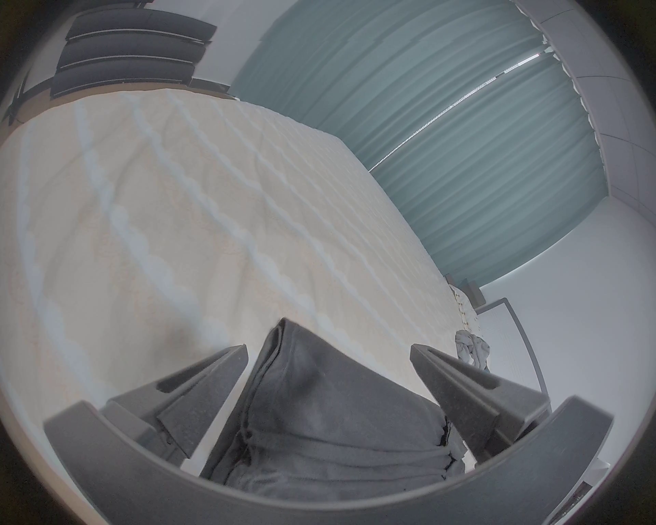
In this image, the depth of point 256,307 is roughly 13.9 cm.
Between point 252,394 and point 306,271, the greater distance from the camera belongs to point 306,271.
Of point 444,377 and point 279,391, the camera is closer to point 444,377.
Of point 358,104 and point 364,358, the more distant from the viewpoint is point 358,104.
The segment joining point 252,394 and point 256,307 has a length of 6.7 cm.
